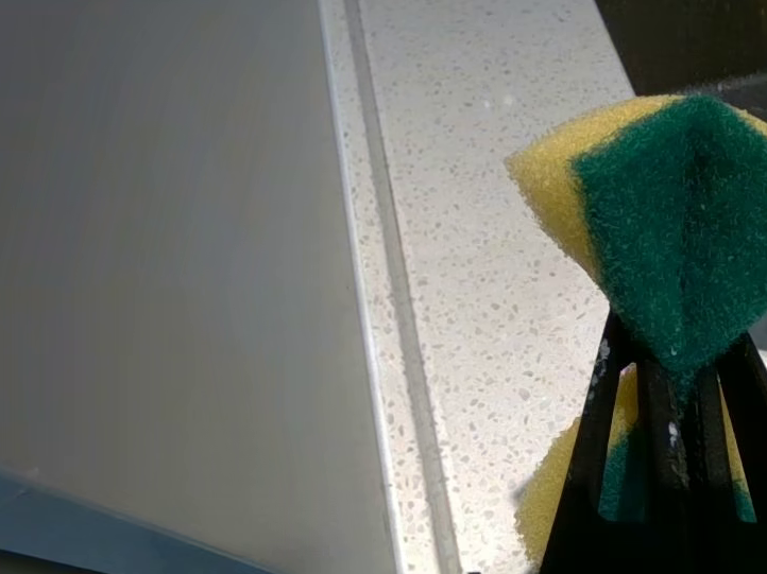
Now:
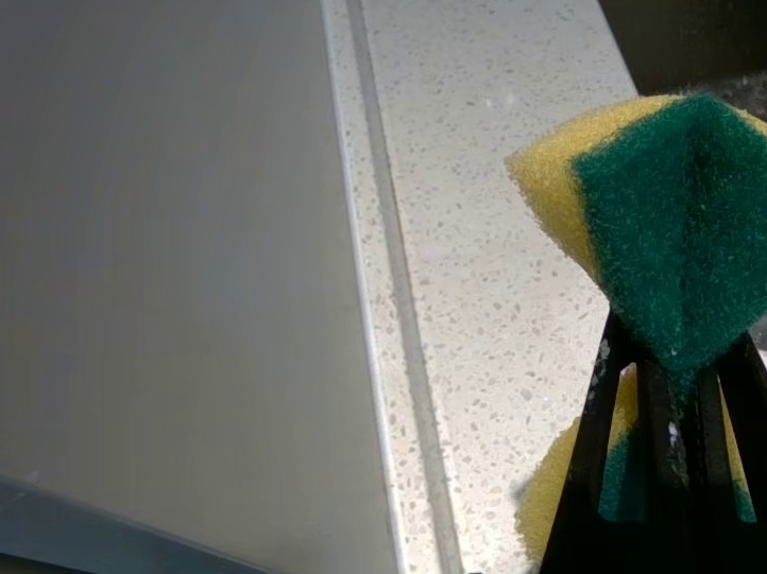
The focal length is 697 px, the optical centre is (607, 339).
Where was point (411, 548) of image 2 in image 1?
[410, 547]
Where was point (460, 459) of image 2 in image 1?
[458, 459]
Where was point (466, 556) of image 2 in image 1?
[465, 555]
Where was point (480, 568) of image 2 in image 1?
[479, 567]
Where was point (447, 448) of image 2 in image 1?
[445, 448]
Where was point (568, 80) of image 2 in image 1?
[566, 81]
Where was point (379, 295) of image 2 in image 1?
[377, 296]
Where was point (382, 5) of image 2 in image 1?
[380, 7]
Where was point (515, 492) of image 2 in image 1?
[514, 492]
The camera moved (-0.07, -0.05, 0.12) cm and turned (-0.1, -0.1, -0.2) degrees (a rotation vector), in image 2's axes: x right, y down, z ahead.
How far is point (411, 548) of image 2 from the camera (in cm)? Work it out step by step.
Match in image 1: (410, 547)
Lens distortion: small
With the camera's turn undone = (410, 547) rotated by (0.1, 0.1, 0.2) degrees = (411, 545)
Parallax in y = 545 - 548 = -3 px, too small to triangulate
Depth by eye ≈ 28.7 cm
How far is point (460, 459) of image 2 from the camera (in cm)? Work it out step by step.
Match in image 1: (458, 459)
Lens distortion: small
With the camera's turn undone = (458, 459) rotated by (0.1, 0.1, 0.2) degrees = (459, 457)
Parallax in y = 457 - 459 = -2 px, too small to triangulate
Depth by eye ≈ 32.0 cm
